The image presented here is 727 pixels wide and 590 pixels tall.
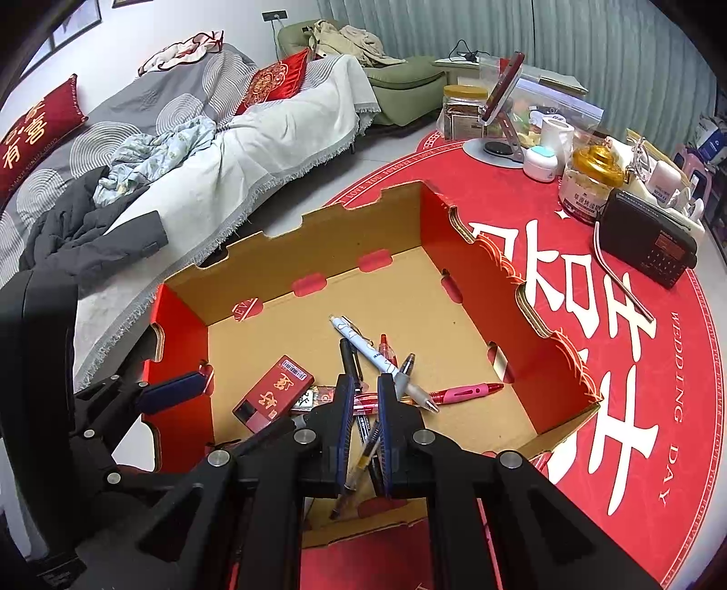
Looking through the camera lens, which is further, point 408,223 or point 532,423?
point 408,223

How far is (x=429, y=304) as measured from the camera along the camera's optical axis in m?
0.27

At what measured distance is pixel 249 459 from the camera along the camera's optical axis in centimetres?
7.1

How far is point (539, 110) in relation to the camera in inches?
15.00

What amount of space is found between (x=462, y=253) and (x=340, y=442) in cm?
19.3

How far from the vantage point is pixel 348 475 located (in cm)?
18.8

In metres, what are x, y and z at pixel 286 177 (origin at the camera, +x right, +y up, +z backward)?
(-0.315, 0.526, -0.984)

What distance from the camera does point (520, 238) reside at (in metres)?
0.31

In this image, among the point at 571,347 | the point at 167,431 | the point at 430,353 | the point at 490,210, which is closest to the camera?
the point at 571,347

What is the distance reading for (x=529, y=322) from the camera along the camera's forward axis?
0.16m

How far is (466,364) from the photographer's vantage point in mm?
228

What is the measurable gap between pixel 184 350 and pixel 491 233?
373mm

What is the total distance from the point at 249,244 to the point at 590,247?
414 millimetres

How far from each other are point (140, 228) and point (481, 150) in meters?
0.86

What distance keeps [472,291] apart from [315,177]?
1333mm

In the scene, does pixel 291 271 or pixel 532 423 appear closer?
pixel 532 423

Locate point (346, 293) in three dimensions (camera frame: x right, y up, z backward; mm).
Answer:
(-21, 18, -293)

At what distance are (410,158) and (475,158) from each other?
0.12 m

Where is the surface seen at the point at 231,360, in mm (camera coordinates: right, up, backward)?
(-143, -52, -268)

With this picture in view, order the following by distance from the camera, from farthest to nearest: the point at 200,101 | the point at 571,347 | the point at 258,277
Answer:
the point at 200,101
the point at 258,277
the point at 571,347

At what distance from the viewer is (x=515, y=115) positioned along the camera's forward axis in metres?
0.44

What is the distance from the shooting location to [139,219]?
0.57 meters

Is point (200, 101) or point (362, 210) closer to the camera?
point (362, 210)
